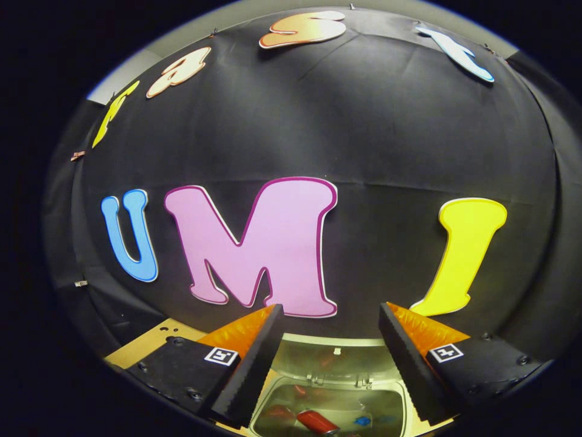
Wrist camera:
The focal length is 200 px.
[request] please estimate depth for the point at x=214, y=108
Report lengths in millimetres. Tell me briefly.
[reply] Approximately 283mm.
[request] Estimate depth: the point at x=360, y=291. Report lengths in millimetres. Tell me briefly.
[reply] 294mm or so.
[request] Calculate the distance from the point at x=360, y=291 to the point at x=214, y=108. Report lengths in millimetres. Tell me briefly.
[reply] About 452mm apart.
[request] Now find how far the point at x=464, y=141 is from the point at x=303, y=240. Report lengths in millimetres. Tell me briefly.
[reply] About 324mm, straight-line.
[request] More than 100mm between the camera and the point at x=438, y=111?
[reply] Yes
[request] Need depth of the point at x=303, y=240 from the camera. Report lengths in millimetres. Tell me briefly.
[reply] The depth is 293mm.
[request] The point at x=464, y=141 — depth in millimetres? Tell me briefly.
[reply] Roughly 191mm from the viewpoint.
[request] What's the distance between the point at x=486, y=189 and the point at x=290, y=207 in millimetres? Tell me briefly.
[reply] About 331mm.
